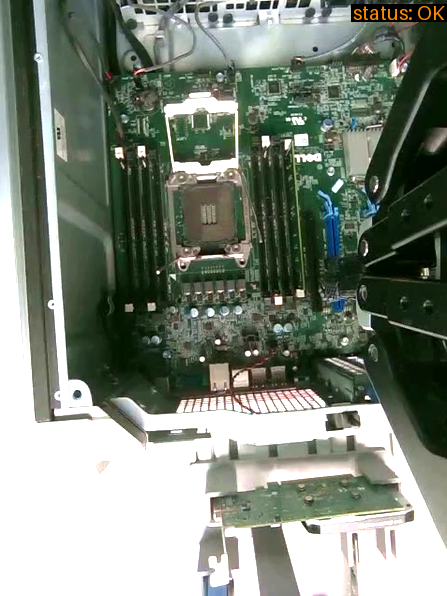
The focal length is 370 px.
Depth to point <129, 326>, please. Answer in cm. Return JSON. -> {"estimate_cm": 34.8}
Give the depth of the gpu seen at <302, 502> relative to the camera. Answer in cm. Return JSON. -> {"estimate_cm": 30.7}
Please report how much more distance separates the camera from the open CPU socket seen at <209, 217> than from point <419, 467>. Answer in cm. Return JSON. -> {"estimate_cm": 27.3}
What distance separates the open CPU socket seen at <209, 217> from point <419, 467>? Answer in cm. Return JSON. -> {"estimate_cm": 30.1}
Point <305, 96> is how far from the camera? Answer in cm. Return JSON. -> {"estimate_cm": 35.1}
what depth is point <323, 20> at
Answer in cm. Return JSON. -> {"estimate_cm": 37.2}
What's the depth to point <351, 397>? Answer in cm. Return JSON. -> {"estimate_cm": 24.5}
